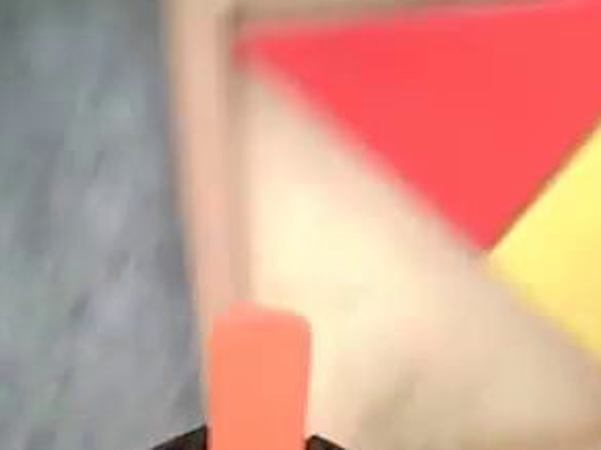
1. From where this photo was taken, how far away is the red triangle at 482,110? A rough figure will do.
19 cm.
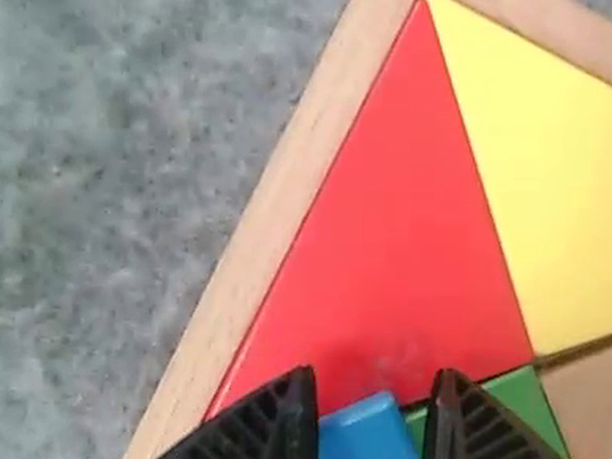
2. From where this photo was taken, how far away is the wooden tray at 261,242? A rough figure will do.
13 cm.
